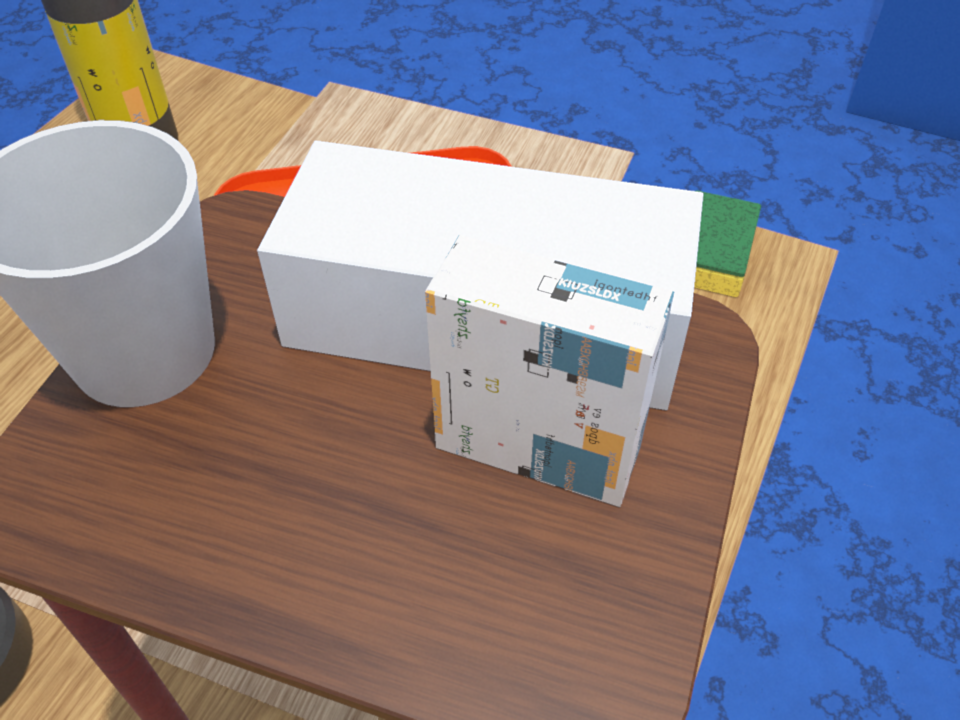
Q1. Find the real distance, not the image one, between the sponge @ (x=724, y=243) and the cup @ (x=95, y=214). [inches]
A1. about 21.9 inches

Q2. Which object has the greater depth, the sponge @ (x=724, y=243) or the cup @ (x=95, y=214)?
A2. the sponge

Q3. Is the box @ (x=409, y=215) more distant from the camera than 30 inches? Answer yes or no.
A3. no

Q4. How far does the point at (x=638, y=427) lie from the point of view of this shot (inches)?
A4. about 11.8 inches

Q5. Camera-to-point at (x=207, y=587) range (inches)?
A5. about 12.3 inches

